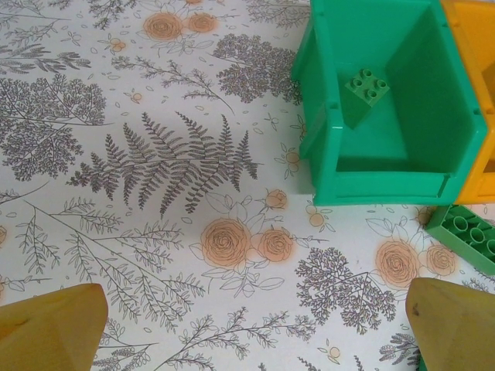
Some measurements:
**Question:** Viewed in portrait after a clockwise quarter-turn, does the orange bin seen at (x=472, y=18) lie toward the top or bottom?
a. bottom
b. top
**Answer:** a.

**Question:** Pulling the orange bin seen at (x=472, y=18) toward the side edge of the photo it's closest to: right or left?
a. right
b. left
**Answer:** a.

